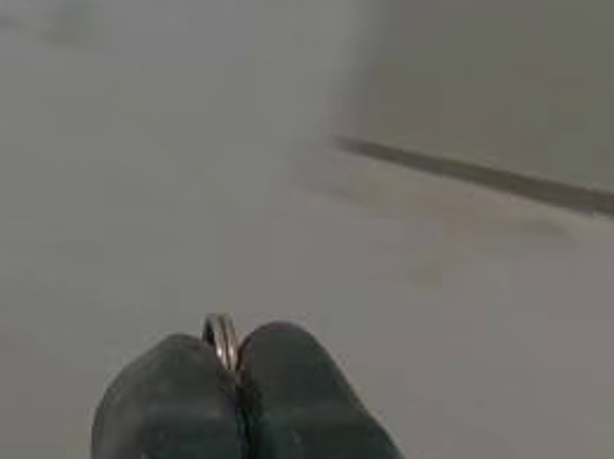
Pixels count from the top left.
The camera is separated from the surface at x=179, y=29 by 16.9 in.
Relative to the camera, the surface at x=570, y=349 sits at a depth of 15.7 in.
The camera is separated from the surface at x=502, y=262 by 15.7 in.
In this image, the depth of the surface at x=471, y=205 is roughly 15.7 in.
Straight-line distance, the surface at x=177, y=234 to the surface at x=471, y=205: 5.5 in.
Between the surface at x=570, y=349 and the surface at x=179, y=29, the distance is 8.4 in.
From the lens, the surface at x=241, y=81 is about 16.7 in away.
